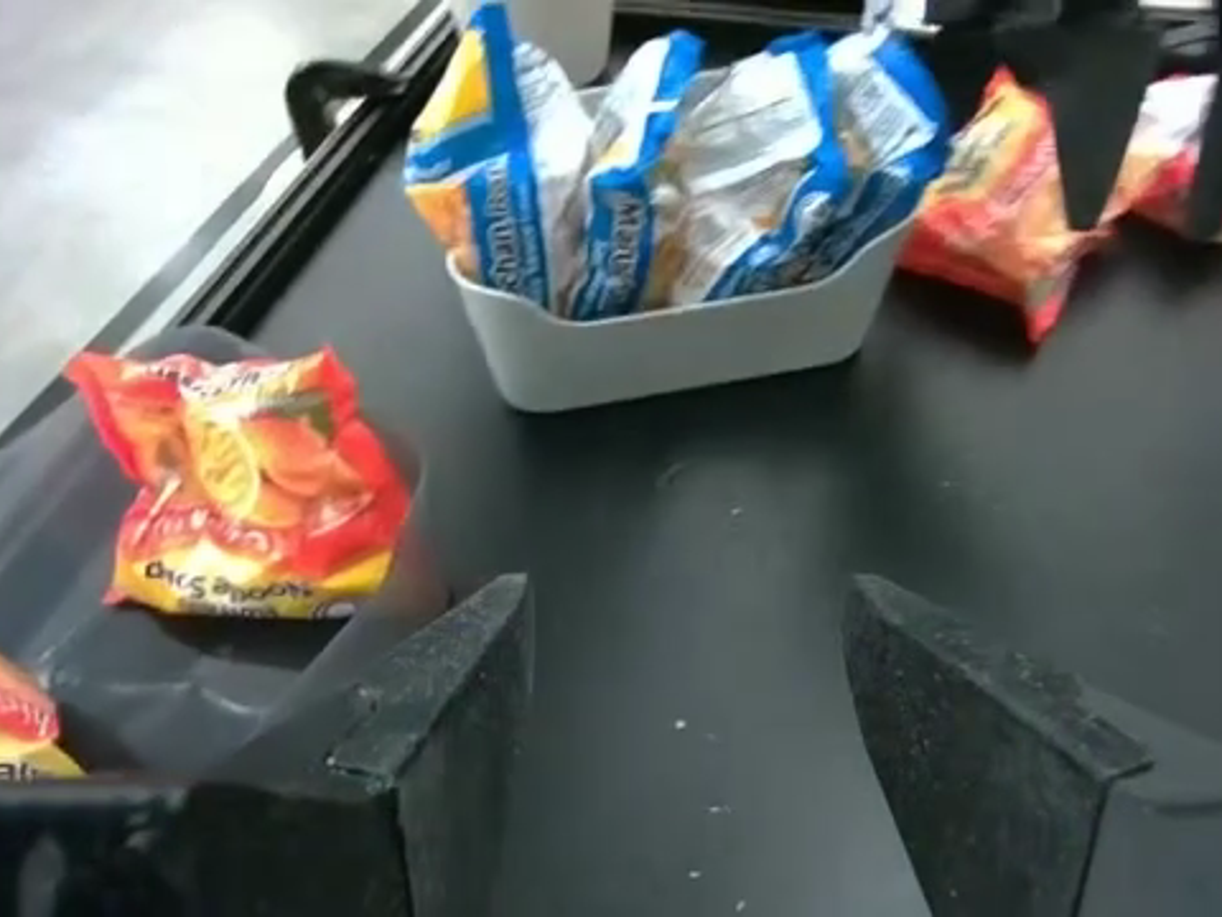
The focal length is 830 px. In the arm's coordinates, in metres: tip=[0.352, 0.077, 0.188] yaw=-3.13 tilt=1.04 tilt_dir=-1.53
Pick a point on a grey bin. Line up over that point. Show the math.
Grey bin: pixel (670, 345)
Spot straight below the gripper: (681, 916)
Gap right in the picture ≈ 0.004 m
Gap up in the picture ≈ 0.209 m
Picture right, in the arm's axes = (cos(yaw), sin(yaw)) = (cos(-3.13), sin(-3.13)) = (-1.000, -0.012)
Picture up, in the arm's axes = (-sin(yaw), cos(yaw)) = (0.012, -1.000)
Move = gap right × picture right + gap up × picture up = 0.004 × (-1.000, -0.012) + 0.209 × (0.012, -1.000) = (-0.001, -0.209) m
New position = tip + move = (0.352, 0.077) + (-0.001, -0.209) = (0.351, -0.132) m
Length of the move = √((-0.001)² + (-0.209)²) = 0.209 m
Lined up to begin with (within 0.02 m)? 0.209 ≥ 0.02, so no
